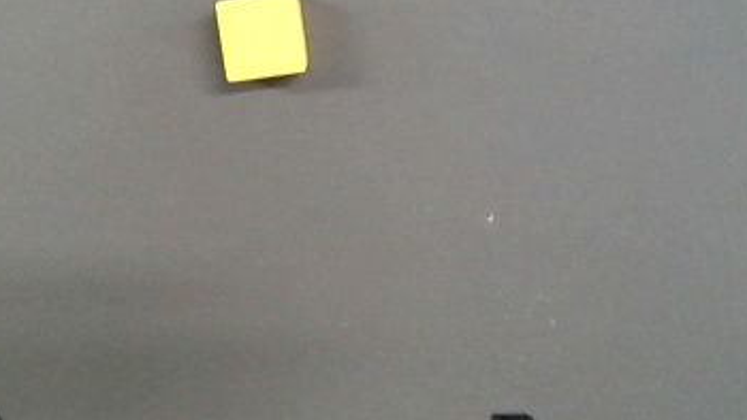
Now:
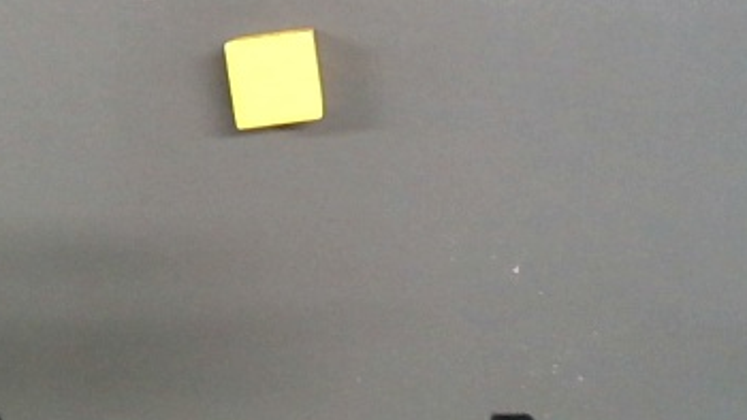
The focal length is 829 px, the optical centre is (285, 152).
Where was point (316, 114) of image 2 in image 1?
[302, 67]
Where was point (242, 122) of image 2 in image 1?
[232, 76]
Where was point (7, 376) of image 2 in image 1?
[14, 322]
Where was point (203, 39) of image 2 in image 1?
[197, 2]
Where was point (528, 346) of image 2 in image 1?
[502, 291]
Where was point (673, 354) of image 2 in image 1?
[638, 298]
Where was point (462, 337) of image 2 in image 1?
[440, 283]
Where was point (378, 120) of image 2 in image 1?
[360, 78]
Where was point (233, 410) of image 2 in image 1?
[226, 353]
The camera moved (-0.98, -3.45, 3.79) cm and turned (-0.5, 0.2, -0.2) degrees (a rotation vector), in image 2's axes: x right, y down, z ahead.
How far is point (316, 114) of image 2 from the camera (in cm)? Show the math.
Match in image 1: (302, 67)
Lens distortion: small
Corrected for the turn = (302, 67) rotated by (0.5, -0.2, 0.2) degrees = (299, 60)
Disparity in y = 60 - 114 = -54 px
Pixels from centre = 60 - 152 = -92 px
Depth = (focal length * move down - pixels from centre * move ahead) / disparity = (829 * (-3.45) - (-92) * 3.79) / (-54) = (-2860.05 - (-348.68)) / (-54) = -2511.37 / (-54) = 46.5 cm
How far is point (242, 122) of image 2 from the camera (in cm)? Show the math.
Match in image 1: (232, 76)
Lens distortion: small
Corrected for the turn = (232, 76) rotated by (0.5, -0.2, 0.2) degrees = (229, 68)
Disparity in y = 68 - 122 = -54 px
Pixels from centre = 68 - 152 = -84 px
Depth = (focal length * move down - pixels from centre * move ahead) / disparity = (829 * (-3.45) - (-84) * 3.79) / (-54) = (-2860.05 - (-318.36)) / (-54) = -2541.69 / (-54) = 47.1 cm
